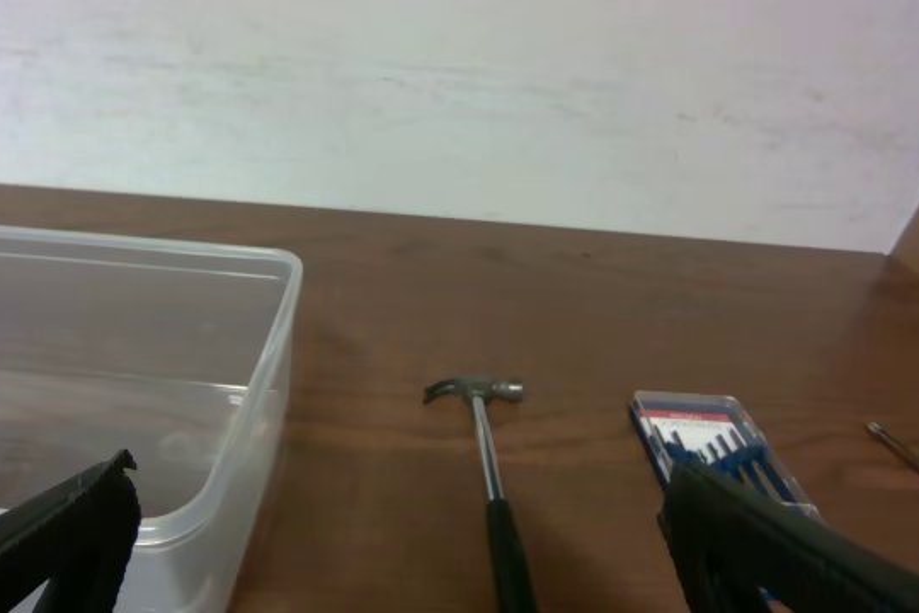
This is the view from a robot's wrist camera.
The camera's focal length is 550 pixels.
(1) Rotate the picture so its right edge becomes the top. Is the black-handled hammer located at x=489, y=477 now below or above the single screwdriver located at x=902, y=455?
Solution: Below.
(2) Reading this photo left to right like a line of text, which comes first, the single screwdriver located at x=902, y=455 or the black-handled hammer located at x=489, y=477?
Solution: The black-handled hammer.
